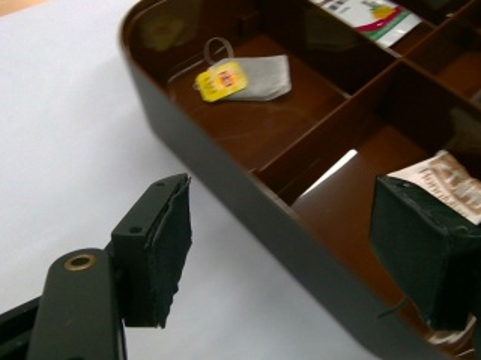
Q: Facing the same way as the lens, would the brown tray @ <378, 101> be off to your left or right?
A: right
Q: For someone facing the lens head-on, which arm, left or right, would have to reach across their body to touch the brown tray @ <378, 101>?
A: right
